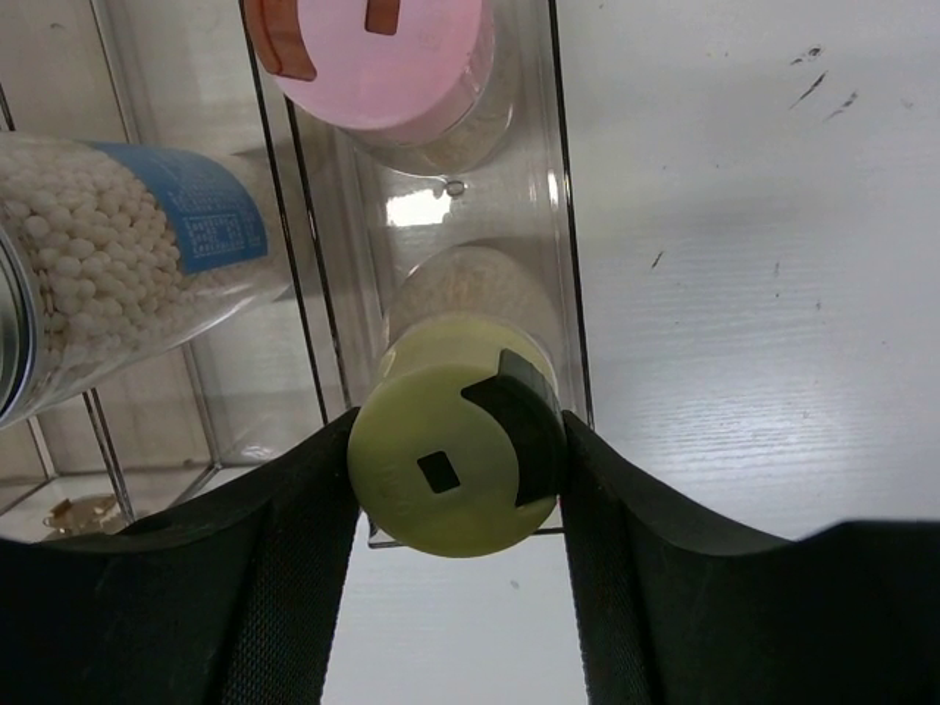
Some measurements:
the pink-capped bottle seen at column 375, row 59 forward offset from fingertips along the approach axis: 0.033 m
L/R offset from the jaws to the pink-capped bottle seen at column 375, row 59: 0.015 m to the left
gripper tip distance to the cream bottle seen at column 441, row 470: 0.033 m
